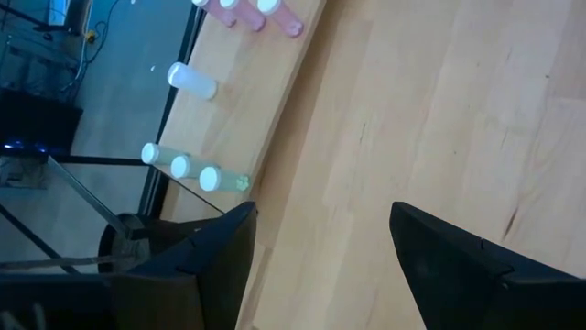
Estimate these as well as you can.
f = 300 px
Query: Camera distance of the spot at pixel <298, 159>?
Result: 40 centimetres
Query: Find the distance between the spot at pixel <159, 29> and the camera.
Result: 209 centimetres
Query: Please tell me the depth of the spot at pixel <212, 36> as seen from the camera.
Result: 44 centimetres
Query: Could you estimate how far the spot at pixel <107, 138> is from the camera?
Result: 224 centimetres
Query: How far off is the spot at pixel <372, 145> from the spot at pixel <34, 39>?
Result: 348 centimetres
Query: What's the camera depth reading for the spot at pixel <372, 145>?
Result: 35 centimetres
